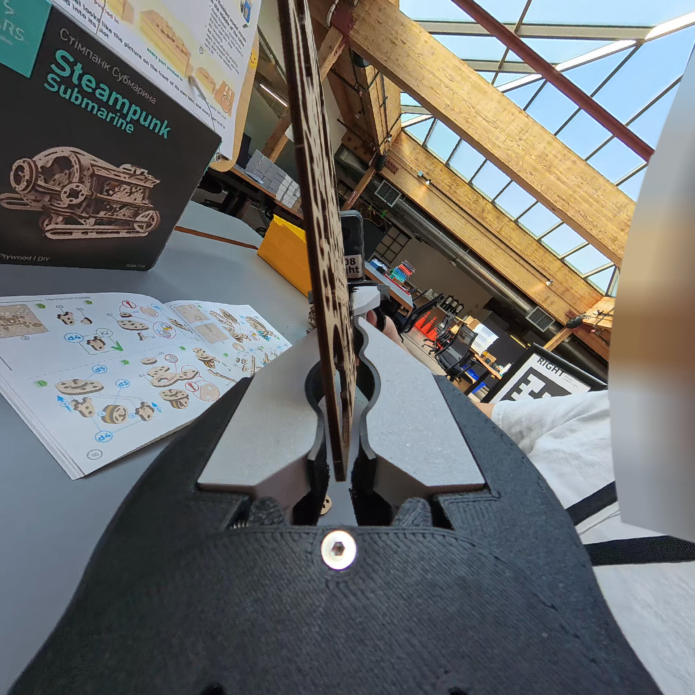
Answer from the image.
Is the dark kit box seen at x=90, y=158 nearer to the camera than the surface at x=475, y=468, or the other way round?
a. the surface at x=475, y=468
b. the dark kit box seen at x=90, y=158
a. the surface at x=475, y=468
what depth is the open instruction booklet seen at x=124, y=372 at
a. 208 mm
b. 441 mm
a. 208 mm
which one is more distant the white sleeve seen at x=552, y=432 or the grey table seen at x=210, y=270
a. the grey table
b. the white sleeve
a. the grey table
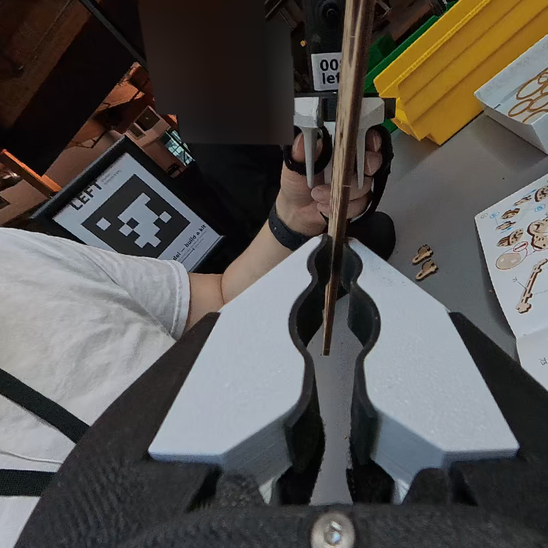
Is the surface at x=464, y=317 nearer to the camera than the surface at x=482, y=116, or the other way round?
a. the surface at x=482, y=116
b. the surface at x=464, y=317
b. the surface at x=464, y=317
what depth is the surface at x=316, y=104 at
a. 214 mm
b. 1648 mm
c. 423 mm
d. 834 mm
a. 214 mm
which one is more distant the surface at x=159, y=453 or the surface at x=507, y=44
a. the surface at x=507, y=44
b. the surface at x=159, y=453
a. the surface at x=507, y=44
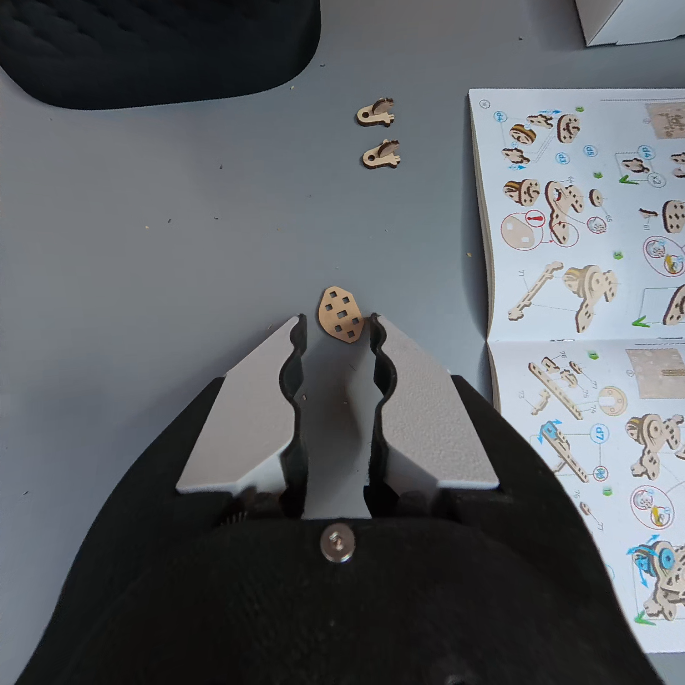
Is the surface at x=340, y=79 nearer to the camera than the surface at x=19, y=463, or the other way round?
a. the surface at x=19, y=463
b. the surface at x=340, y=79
a. the surface at x=19, y=463
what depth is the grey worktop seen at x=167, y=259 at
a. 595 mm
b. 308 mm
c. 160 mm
c. 160 mm
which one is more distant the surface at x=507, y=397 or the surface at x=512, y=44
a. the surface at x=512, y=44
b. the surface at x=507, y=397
a. the surface at x=512, y=44
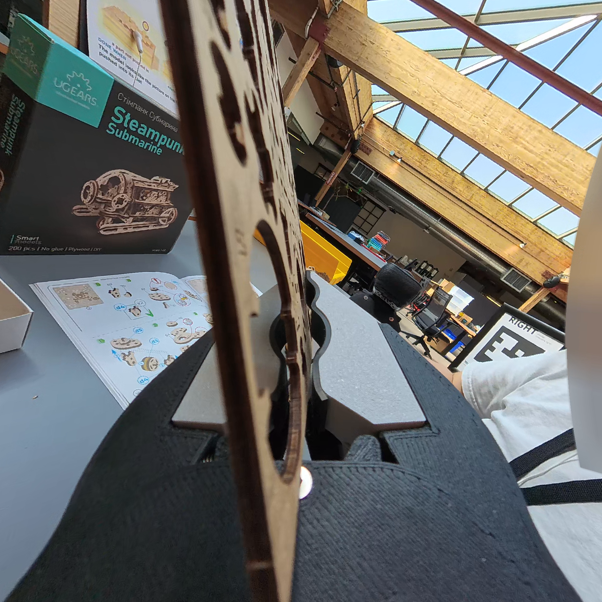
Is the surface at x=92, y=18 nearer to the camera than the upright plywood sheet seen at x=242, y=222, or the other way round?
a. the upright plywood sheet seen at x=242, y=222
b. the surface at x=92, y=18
a. the upright plywood sheet seen at x=242, y=222
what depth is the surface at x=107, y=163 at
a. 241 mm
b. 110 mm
a. 241 mm
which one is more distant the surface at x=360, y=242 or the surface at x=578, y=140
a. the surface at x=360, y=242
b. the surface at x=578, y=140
b. the surface at x=578, y=140
